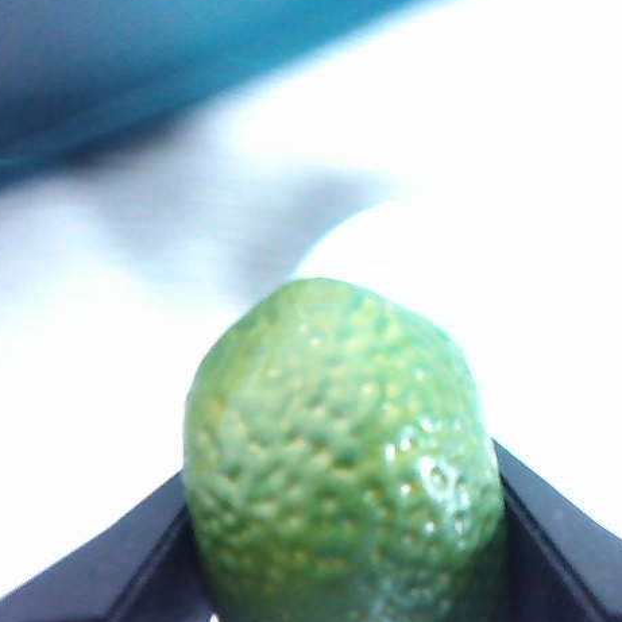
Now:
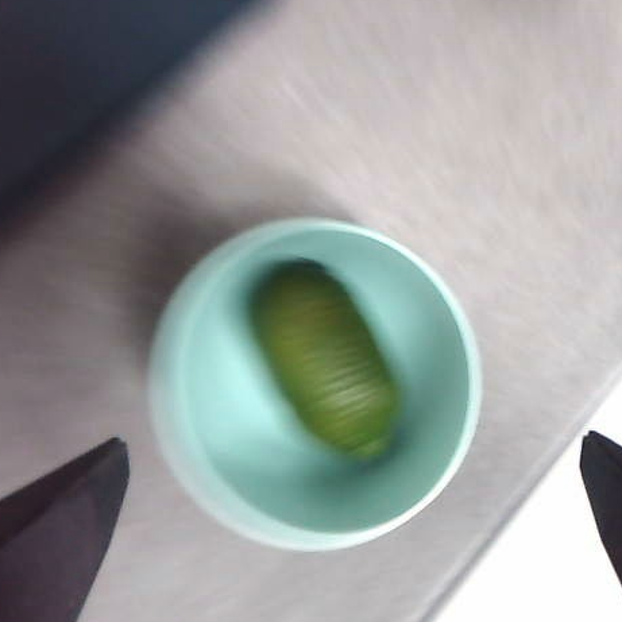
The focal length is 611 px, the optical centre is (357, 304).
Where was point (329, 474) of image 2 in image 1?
hidden
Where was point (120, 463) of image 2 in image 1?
on the gripper
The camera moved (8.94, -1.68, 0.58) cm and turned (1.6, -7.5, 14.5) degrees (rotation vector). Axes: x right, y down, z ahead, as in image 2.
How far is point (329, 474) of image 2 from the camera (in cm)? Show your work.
Match in image 1: hidden, so can't triangulate
Estimated depth ≈ 26.2 cm
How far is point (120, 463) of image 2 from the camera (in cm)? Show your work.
Match in image 1: it moves with the camera, so can't triangulate
Estimated depth ≈ 12.0 cm
